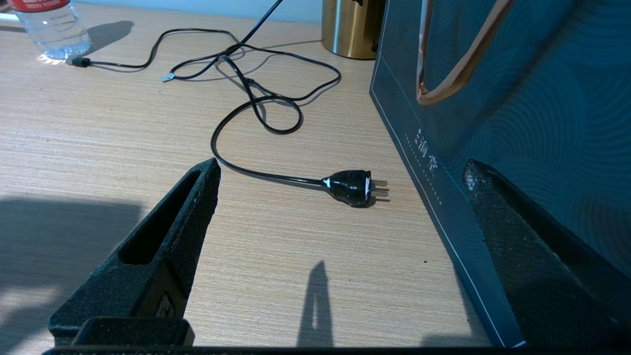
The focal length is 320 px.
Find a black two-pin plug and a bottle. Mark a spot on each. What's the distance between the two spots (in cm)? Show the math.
Black two-pin plug: at (349, 185), depth ≈ 28.7 cm
Bottle: at (55, 30), depth ≈ 42.0 cm
Gap across the image ≈ 42.9 cm
Depth gap = 42.0 - 28.7 = 13.3 cm
Total distance = √(gap across the image² + depth gap²) = √(42.9² + 13.3²) = 44.9 cm
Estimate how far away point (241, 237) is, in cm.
26.6
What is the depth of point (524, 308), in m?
0.083
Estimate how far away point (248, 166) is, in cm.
32.5
